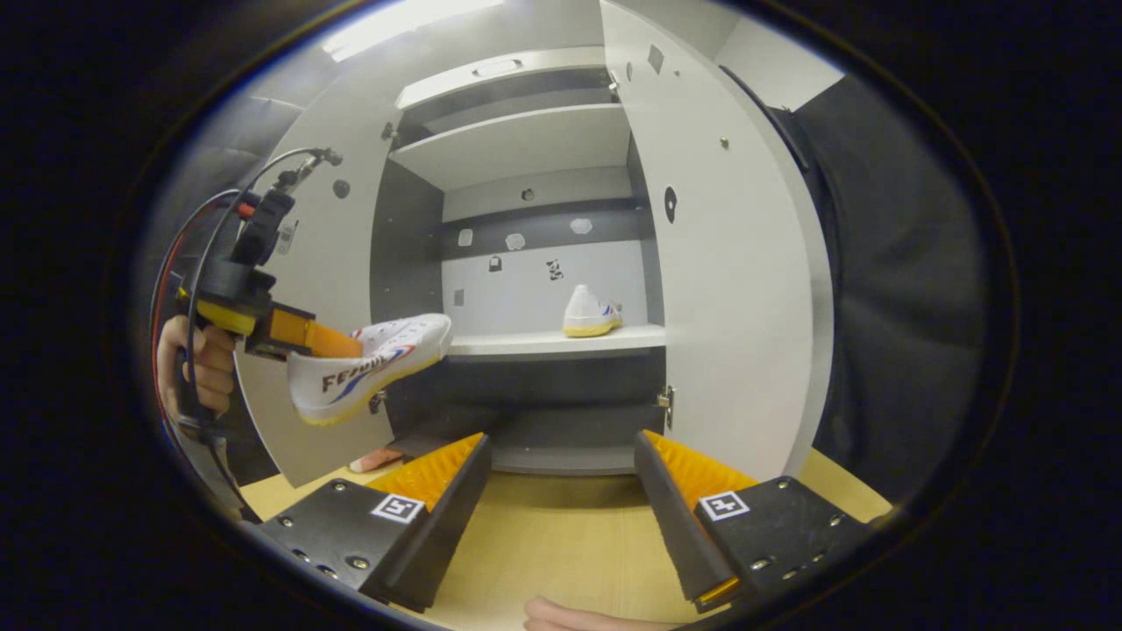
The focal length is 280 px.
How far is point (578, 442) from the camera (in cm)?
44.1
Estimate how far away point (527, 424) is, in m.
0.522
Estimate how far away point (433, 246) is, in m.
0.625
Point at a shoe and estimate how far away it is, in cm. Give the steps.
Pixel: (593, 316)
Endpoints: (567, 306), (614, 327)
Size in the image = √((614 - 567)² + (327 - 306)²) = 51 px
Real size ≈ 7.2 cm
Depth = focal length × real size / size in the image = 280 × 7.2 / 51 = 39.5 cm
